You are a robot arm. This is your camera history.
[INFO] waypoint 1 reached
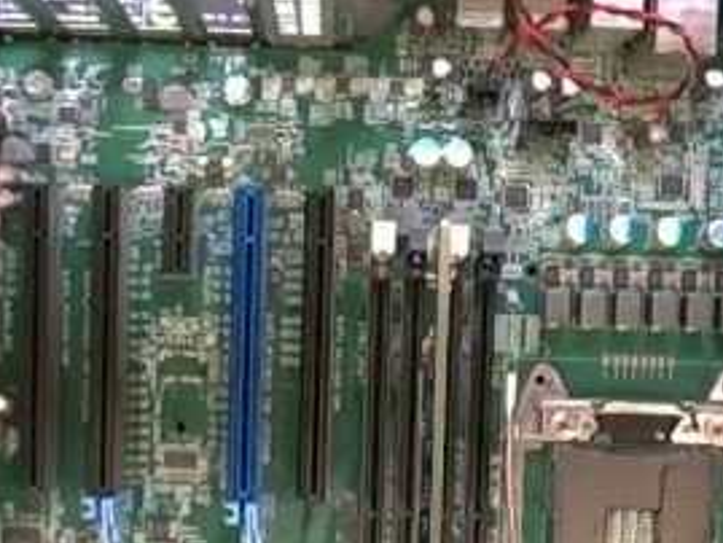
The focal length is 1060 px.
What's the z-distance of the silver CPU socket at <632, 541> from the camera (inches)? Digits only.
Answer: 12.2
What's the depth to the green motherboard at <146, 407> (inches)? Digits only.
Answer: 12.1
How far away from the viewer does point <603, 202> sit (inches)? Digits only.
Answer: 12.4
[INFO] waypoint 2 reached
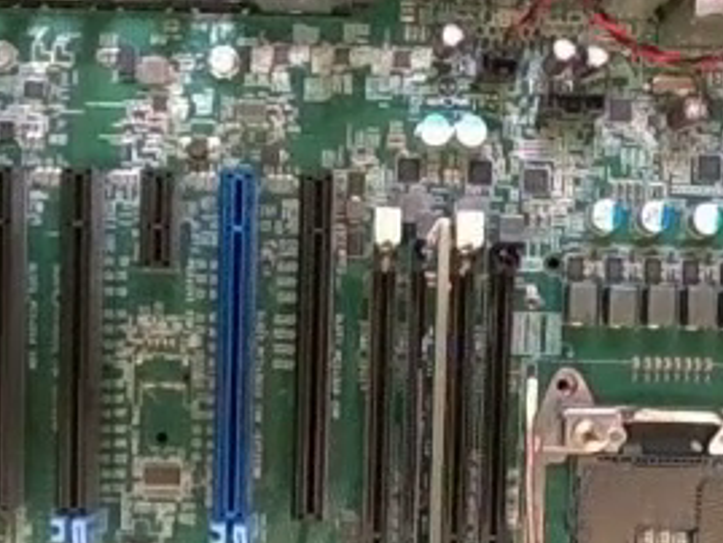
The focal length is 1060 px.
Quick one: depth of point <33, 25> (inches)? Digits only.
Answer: 11.0
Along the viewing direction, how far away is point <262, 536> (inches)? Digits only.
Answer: 10.8
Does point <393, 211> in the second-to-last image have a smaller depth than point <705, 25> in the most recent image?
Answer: no
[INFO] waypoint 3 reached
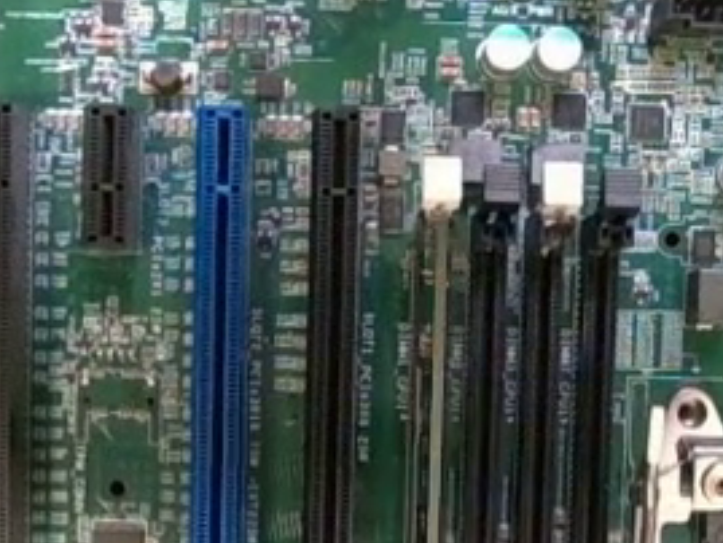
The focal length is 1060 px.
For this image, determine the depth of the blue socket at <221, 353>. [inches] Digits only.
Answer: 7.5
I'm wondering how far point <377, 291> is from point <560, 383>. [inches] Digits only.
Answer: 1.5
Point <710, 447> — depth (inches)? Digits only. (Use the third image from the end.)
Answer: 12.3
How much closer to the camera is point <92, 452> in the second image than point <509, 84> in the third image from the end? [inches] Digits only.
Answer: 1.9
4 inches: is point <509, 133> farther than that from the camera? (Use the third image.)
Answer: yes
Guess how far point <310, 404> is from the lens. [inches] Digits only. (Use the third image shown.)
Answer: 7.5
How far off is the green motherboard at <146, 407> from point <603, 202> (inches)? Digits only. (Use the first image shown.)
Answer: 5.8
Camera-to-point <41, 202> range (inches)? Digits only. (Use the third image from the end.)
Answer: 11.8
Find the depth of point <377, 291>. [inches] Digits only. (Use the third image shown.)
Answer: 7.7
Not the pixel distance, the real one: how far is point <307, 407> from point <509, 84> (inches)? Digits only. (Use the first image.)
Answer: 4.3
